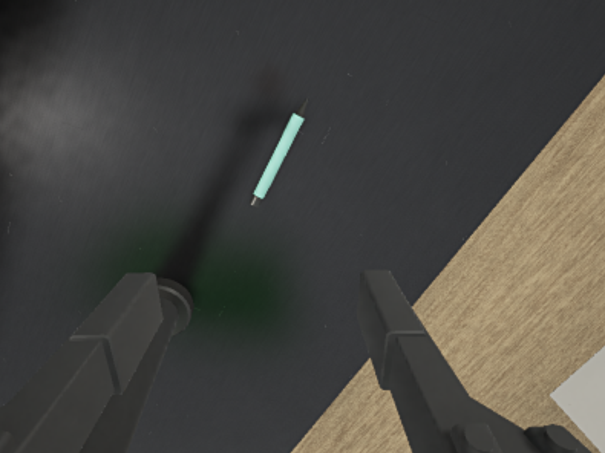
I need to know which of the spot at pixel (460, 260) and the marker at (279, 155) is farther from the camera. The spot at pixel (460, 260)
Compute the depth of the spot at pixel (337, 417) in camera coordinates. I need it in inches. 59.5 in
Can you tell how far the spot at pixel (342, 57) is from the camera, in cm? 33.4 cm
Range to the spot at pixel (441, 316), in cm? 131.3 cm
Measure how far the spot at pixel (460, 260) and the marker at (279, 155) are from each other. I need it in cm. 106.7 cm
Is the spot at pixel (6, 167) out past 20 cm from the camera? Yes
